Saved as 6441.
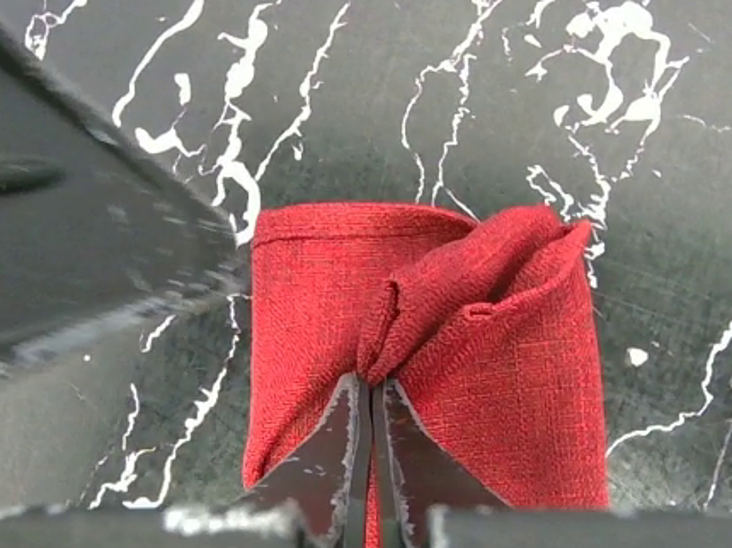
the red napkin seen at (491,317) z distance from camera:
163 mm
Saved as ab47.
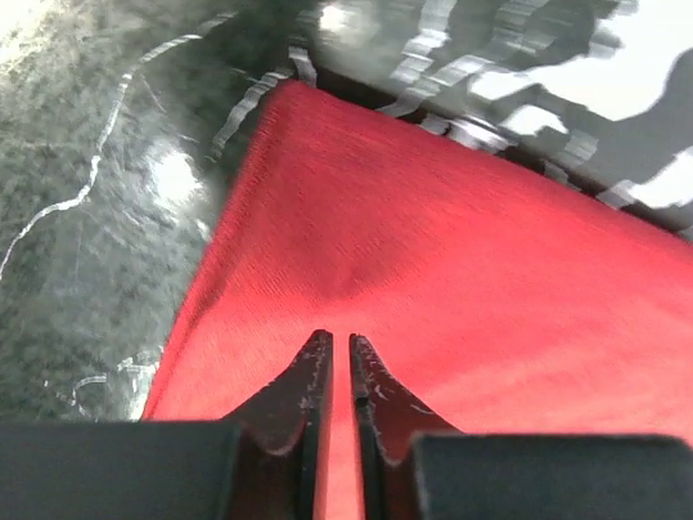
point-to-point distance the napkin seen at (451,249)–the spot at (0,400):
157 mm
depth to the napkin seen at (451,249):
155 mm
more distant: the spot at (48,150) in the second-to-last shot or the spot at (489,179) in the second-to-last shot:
the spot at (489,179) in the second-to-last shot
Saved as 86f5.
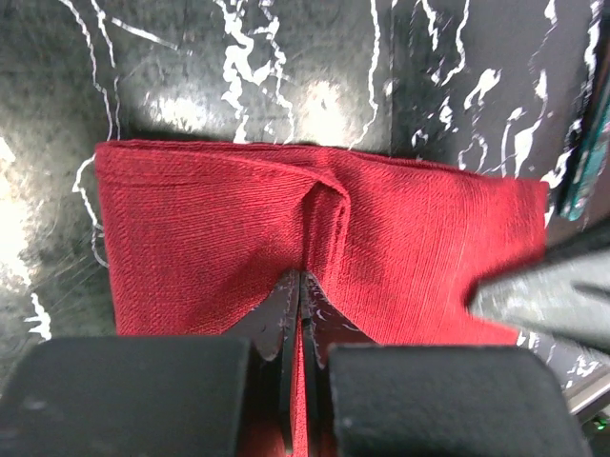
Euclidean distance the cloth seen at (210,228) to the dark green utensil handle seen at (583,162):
224 mm
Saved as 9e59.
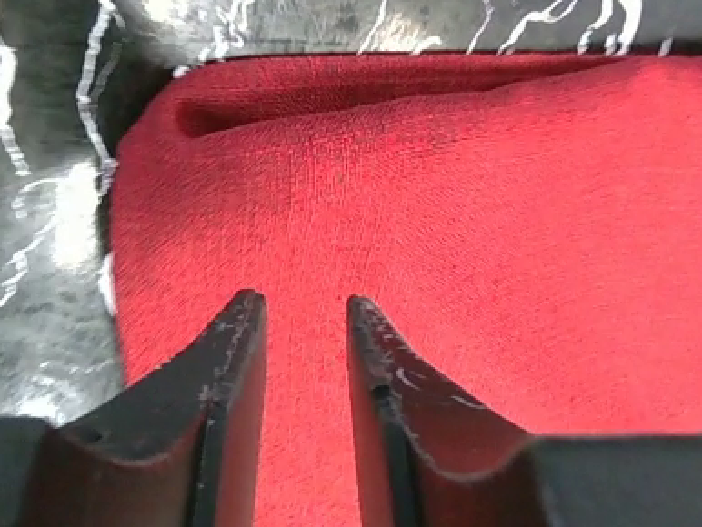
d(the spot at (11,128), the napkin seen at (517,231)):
151 mm
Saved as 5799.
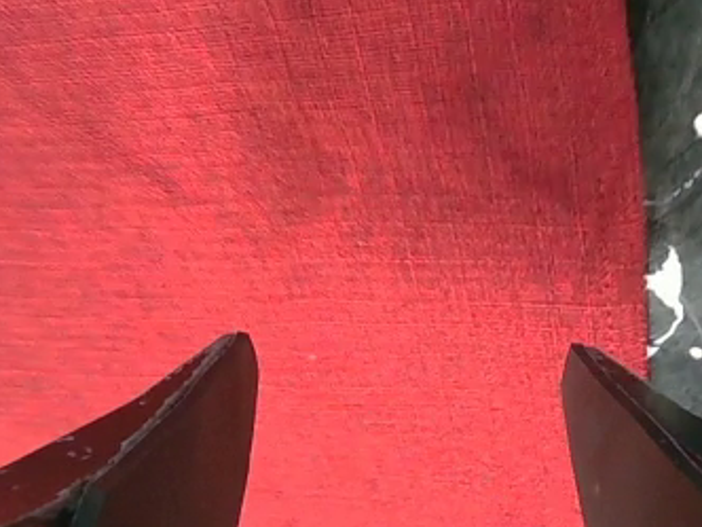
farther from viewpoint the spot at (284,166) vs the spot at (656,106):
the spot at (284,166)
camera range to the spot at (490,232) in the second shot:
153 mm
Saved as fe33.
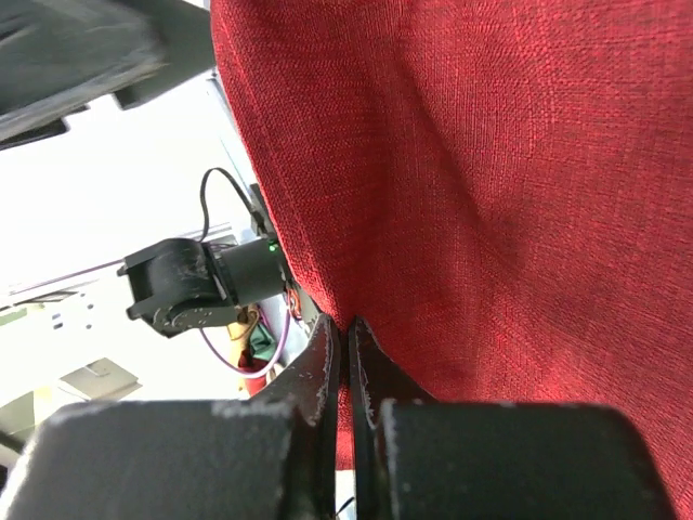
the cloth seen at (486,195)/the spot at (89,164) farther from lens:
the spot at (89,164)
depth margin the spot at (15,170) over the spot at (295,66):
439 mm
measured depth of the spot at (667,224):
96 mm
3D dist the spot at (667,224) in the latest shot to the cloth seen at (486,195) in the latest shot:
50 mm
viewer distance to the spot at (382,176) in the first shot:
206 mm
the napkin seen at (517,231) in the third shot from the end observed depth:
229 mm
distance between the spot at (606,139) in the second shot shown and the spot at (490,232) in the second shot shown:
41 mm
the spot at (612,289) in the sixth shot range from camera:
110 mm
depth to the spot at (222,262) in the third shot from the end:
187 mm
